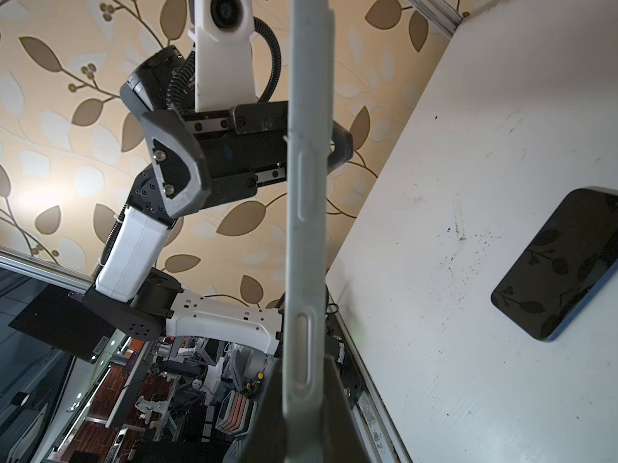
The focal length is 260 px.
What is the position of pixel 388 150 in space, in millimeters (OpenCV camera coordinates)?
(229, -221, 761)

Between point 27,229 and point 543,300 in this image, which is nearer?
point 543,300

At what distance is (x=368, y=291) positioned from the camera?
54.7cm

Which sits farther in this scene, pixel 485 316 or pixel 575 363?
pixel 485 316

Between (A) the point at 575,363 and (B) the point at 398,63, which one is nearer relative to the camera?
(A) the point at 575,363

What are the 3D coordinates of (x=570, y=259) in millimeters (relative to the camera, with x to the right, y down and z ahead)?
(259, 26, 268)

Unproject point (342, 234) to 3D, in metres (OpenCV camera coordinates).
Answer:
(0.101, 0.009, 0.807)

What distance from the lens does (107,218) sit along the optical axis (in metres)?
0.65

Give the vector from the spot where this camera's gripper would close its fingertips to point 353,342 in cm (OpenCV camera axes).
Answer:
(9.3, 15.9, 43.3)

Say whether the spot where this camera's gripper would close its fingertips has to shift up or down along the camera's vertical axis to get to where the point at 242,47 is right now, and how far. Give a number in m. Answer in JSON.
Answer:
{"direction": "up", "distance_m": 0.190}

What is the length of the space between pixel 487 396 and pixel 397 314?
17.0cm

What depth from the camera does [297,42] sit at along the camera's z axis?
0.07 metres

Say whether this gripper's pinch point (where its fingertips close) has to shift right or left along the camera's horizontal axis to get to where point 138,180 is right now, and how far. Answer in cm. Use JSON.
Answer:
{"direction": "left", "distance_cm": 20.3}

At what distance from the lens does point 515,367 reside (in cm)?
28.0

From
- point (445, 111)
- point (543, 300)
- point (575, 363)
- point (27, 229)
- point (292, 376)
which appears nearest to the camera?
point (292, 376)

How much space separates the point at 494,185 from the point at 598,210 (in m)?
0.12

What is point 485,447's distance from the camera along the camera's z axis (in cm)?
27.6

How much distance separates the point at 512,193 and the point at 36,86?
91.9cm

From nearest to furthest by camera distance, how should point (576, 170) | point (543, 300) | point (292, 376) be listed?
point (292, 376) < point (543, 300) < point (576, 170)

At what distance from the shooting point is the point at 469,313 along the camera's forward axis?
34.3 centimetres

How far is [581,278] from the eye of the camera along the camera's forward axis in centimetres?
25.6

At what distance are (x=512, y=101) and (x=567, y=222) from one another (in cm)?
22.1

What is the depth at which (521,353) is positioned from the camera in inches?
11.01

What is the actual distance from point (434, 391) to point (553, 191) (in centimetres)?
26.7

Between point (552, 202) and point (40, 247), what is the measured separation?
3.344 ft

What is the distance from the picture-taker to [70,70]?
0.54 metres

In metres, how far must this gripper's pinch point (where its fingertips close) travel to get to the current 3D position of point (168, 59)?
0.29
